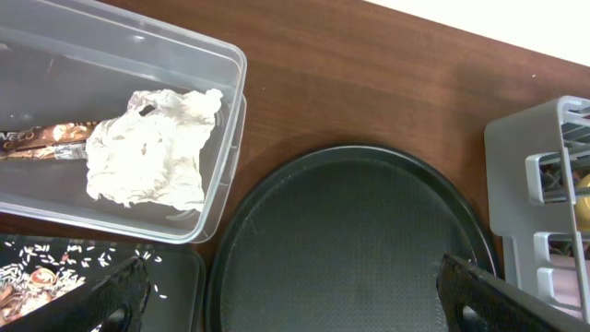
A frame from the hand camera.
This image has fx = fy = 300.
Give me the range from the camera to the spot at <198, 45>. No need to be exact.
About 28 cm.
Tell me the distance from the viewpoint to the spot at <82, 29>. No need to be exact.
About 30 cm.
Less than 20 cm from the camera: is that where the spot at <267, 314> is?
No.
Camera-to-spot at <566, 98> range? No need to be exact.
About 37 cm.
For this image, determine the depth of the spot at <214, 235>. No need to be exact.
About 34 cm.
The spot at <41, 202> — depth? No need to be exact.
About 30 cm.
